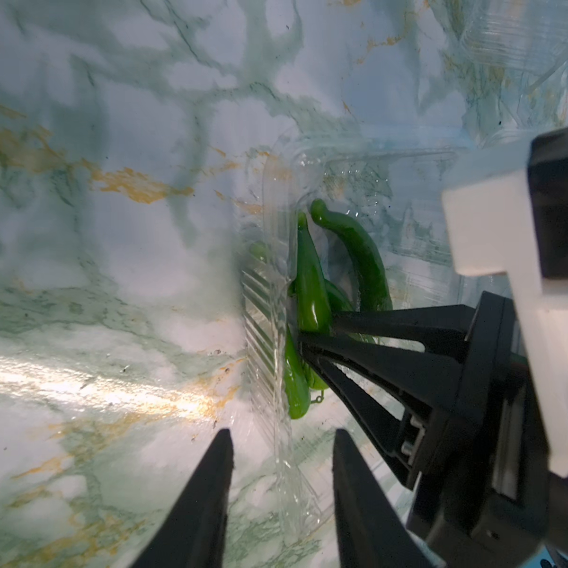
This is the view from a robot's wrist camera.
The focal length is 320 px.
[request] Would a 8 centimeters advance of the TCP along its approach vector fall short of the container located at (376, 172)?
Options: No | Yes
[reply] Yes
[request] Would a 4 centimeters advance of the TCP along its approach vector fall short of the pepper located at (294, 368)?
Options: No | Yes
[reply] Yes
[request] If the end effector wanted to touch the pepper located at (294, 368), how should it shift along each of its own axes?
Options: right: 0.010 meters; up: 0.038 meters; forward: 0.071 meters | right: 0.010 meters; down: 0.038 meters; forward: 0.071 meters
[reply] right: 0.010 meters; down: 0.038 meters; forward: 0.071 meters
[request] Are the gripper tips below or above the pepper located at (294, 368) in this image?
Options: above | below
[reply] below
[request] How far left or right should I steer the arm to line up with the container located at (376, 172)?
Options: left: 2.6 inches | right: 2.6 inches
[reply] right: 2.6 inches
